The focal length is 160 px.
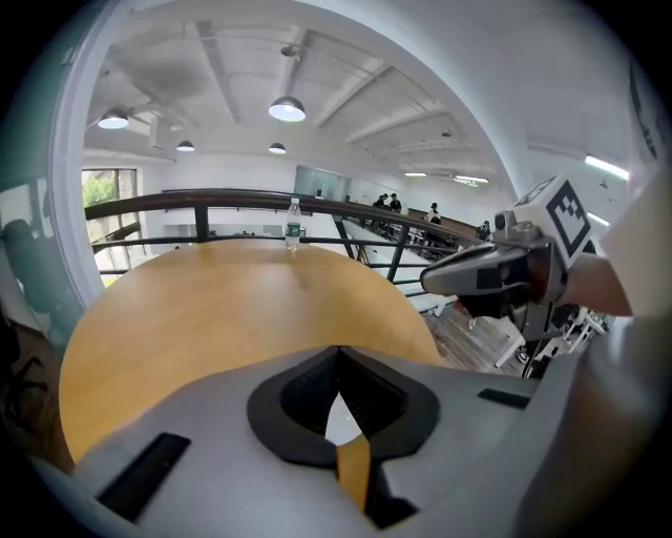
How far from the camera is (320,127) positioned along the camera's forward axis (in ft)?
14.56

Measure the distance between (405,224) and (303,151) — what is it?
5.45 m

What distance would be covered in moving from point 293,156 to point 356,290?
5980 mm

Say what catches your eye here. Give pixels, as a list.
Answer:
- plate [341,419]

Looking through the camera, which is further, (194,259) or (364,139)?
(364,139)

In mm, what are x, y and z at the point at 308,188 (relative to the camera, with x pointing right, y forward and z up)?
(-1029, 5428, 2947)

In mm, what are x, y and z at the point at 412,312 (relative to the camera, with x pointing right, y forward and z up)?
(229, 443, -133)

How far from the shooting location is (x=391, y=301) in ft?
1.57

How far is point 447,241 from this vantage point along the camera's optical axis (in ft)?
12.09

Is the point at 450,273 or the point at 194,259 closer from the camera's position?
the point at 450,273

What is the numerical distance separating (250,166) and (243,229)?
7.087ft

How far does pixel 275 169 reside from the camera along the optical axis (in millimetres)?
4734

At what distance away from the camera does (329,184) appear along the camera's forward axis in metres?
5.61

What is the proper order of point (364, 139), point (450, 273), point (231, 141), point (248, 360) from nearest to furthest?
point (450, 273) < point (248, 360) < point (231, 141) < point (364, 139)

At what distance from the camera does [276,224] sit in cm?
541.5

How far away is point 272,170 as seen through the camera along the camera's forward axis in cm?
470.6

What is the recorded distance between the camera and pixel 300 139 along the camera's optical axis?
176.36 inches

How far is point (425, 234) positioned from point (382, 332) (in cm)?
425.0
